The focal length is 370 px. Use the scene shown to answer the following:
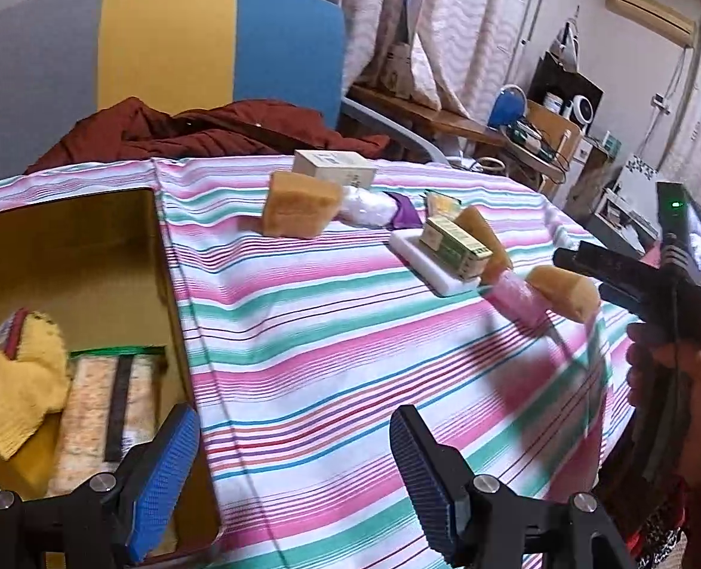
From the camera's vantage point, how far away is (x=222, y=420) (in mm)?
186

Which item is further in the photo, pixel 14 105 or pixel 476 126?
pixel 476 126

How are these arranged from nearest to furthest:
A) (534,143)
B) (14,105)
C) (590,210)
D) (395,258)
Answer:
(395,258) → (14,105) → (534,143) → (590,210)

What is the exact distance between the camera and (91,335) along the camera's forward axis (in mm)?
201

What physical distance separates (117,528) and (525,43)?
251.6 cm

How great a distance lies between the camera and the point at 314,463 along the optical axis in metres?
0.185

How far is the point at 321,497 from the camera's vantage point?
170mm

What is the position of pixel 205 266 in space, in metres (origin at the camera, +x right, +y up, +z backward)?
(-0.124, 0.016, -0.297)

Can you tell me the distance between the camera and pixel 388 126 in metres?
0.981

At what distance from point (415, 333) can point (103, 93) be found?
0.940 meters

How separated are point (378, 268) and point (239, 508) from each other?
0.827ft

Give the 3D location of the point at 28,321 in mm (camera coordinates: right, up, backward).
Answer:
(-164, -16, -135)

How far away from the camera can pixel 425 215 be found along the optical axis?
500 mm

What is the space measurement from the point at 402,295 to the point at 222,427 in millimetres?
200

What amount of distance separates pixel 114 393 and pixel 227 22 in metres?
1.028

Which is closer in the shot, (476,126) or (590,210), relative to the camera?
(476,126)

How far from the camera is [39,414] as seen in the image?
0.126 metres

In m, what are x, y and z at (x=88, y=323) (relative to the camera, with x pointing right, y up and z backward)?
(-0.181, -0.025, -0.207)

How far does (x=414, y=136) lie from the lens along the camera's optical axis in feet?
3.104

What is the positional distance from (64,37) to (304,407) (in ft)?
3.374

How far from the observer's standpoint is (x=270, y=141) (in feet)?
2.014

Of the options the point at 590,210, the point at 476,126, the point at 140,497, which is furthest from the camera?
the point at 590,210
